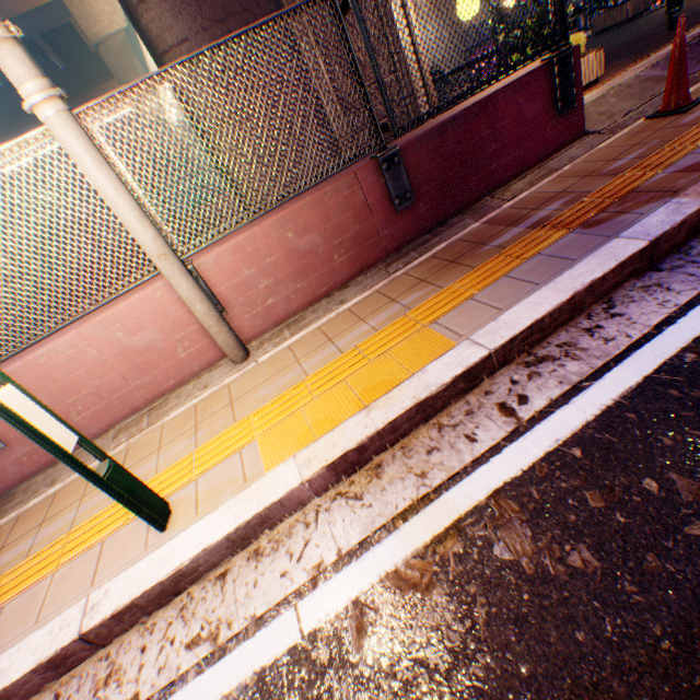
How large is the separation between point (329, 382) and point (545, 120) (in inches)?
161

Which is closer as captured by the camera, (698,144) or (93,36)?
(698,144)

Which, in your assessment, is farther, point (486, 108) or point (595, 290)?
point (486, 108)

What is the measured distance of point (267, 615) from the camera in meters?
1.71

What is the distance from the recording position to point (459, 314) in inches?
103

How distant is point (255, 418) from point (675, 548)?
7.79ft

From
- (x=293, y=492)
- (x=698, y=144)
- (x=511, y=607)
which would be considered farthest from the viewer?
(x=698, y=144)

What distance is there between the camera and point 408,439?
7.10ft

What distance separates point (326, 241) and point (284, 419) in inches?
79.3

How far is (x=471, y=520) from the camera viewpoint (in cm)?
166

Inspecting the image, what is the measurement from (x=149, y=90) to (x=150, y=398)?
2680 millimetres

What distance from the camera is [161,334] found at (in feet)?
11.2

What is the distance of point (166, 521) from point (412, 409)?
1681 mm

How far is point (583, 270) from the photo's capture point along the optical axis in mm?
2412

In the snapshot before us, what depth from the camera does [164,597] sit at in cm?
194

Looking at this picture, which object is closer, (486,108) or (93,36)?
(486,108)

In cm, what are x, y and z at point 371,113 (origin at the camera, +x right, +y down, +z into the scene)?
(20, -217, 321)

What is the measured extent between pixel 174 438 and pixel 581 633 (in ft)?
9.52

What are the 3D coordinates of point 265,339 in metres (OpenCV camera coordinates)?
(-0.89, -0.11, 3.67)

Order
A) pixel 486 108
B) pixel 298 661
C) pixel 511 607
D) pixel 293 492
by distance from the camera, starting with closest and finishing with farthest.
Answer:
pixel 511 607 < pixel 298 661 < pixel 293 492 < pixel 486 108

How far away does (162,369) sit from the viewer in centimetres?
353

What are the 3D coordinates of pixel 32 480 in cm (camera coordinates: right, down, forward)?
(-307, 126, 338)

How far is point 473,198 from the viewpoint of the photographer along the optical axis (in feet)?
13.6
